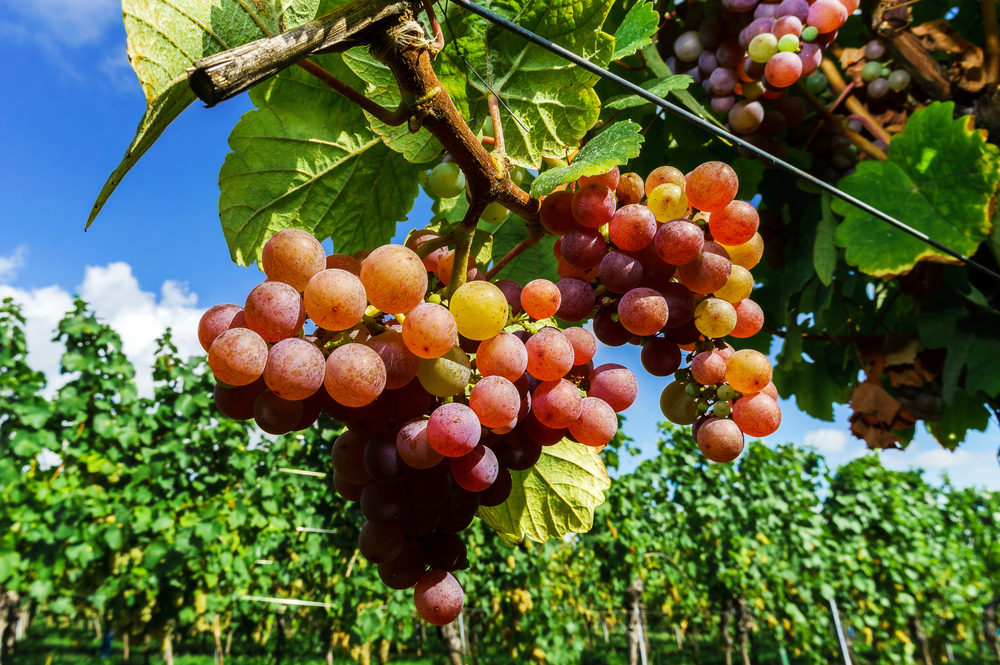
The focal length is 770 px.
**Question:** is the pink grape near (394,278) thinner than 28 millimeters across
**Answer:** Yep.

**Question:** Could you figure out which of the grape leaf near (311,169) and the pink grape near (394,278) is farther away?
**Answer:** grape leaf

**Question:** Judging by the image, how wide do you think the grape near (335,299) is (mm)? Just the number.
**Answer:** 15

